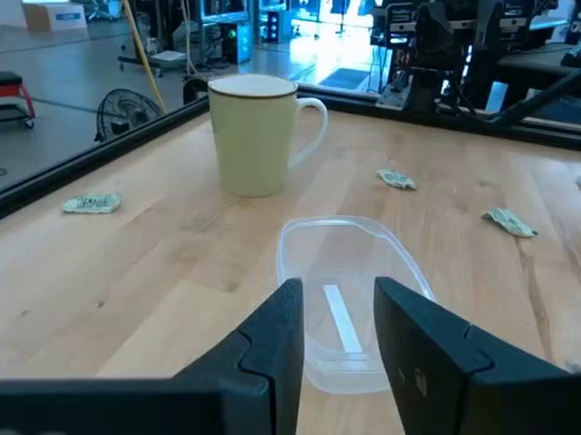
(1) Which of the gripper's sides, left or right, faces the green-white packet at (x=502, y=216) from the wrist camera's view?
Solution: right
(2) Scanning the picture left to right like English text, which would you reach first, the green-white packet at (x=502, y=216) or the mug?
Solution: the mug
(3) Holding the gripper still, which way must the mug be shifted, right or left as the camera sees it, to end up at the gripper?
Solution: right
